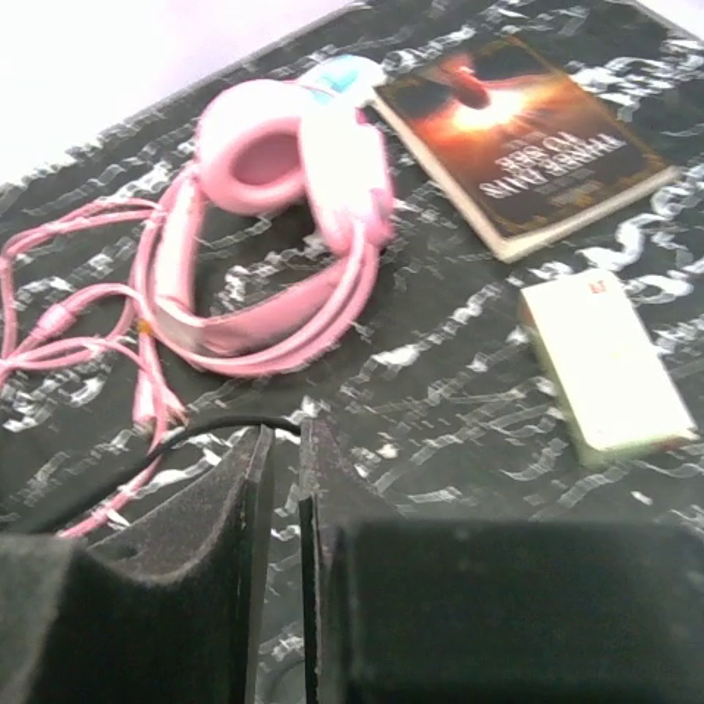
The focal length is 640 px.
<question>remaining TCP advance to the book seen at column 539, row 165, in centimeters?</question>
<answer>33.4 cm.</answer>
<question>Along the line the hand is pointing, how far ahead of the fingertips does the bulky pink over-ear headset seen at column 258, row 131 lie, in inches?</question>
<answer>12.9 in.</answer>
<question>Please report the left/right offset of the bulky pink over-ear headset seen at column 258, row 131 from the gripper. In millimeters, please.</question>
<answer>29 mm to the left.</answer>
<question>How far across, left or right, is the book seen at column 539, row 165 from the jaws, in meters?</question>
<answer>0.179 m to the right.</answer>
